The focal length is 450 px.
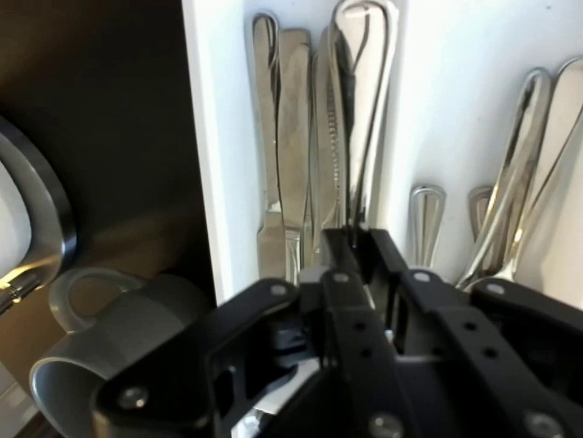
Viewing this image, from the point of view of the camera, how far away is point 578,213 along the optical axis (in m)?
0.221

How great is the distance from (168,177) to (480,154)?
0.195m

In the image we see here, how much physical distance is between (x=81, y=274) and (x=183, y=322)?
0.242ft

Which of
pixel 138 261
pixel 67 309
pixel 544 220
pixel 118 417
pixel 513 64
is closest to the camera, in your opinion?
pixel 118 417

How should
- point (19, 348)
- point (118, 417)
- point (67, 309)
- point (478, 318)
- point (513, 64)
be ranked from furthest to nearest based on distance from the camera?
point (19, 348) → point (67, 309) → point (513, 64) → point (478, 318) → point (118, 417)

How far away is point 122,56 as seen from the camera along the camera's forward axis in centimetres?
27.2

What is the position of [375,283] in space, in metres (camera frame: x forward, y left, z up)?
(0.159, -0.030, -0.023)

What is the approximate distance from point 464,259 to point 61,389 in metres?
0.266

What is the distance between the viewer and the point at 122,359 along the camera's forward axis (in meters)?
0.254

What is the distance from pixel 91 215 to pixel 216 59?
0.190 m

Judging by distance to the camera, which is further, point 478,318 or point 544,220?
point 544,220

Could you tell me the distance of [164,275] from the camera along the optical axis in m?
0.341

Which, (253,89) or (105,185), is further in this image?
(105,185)

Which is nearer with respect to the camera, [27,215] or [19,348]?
[27,215]

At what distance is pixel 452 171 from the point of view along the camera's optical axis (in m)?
0.237

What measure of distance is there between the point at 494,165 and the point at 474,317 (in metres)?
0.150

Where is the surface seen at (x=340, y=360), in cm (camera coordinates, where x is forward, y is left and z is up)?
(8.7, -0.9, -2.8)

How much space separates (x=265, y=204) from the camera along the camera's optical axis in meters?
0.277

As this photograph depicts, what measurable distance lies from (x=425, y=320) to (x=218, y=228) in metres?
0.160

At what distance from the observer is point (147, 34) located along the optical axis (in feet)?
0.854

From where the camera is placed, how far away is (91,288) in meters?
0.304

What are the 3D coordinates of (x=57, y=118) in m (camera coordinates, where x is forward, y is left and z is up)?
(0.311, 0.165, 0.071)

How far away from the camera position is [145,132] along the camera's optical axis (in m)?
0.293
